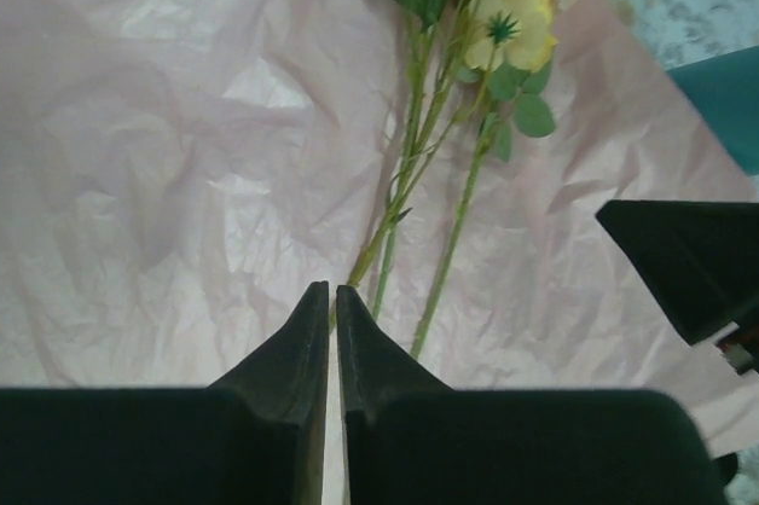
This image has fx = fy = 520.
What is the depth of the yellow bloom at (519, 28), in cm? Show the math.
Real size ≈ 4.6 cm
Edges: (472, 27), (547, 29)
Size in pixels = √((547 − 472)² + (29 − 27)²) = 75 px
Distance from the camera = focal length × real size ÷ size in pixels = 520 × 4.6 ÷ 75 = 31.9 cm
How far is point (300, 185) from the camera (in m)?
0.33
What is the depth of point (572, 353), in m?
0.40
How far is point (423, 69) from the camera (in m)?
0.35
